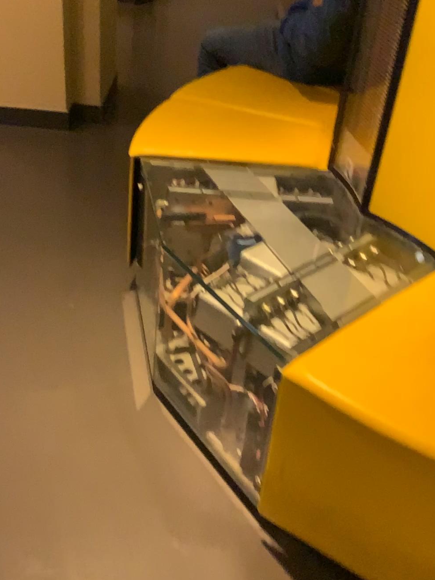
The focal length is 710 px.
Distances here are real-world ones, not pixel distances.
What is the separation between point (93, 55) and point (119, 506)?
232cm

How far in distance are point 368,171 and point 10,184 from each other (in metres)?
1.61

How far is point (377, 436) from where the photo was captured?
1.24m

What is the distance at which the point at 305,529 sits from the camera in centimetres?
147

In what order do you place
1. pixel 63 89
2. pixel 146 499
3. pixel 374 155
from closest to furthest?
pixel 146 499 < pixel 374 155 < pixel 63 89

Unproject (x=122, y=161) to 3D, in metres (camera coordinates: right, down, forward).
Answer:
(-0.43, -0.58, 3.20)

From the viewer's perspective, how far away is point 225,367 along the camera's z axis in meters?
1.65

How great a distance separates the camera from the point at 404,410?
1270mm

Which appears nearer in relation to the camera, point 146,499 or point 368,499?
point 368,499

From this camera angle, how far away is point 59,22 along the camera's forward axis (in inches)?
123

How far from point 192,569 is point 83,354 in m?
0.77

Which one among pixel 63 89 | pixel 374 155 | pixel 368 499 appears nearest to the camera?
pixel 368 499

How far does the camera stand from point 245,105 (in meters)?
2.50

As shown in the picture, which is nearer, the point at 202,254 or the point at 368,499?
the point at 368,499

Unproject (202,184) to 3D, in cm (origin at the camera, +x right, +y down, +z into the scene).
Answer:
(-4, -30, 203)

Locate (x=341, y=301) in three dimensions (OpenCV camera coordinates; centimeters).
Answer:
(28, 2, 162)

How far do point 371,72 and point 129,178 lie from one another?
2.61ft

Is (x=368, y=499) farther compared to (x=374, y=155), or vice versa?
(x=374, y=155)

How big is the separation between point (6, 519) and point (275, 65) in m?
1.90

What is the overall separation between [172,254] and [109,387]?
0.42 meters

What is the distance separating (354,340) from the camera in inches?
56.2

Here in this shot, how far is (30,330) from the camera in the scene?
214cm

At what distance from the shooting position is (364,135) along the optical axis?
1.95m
